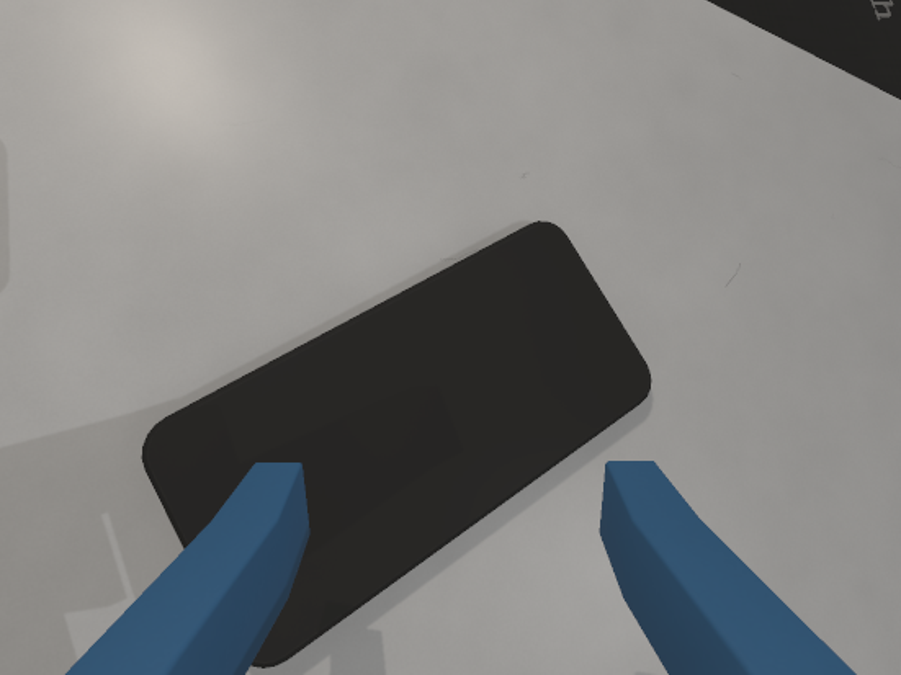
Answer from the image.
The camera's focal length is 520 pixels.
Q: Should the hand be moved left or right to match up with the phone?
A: left
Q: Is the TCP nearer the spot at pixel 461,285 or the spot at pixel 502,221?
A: spot at pixel 461,285
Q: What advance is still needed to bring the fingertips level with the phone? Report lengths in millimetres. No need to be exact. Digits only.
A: 42
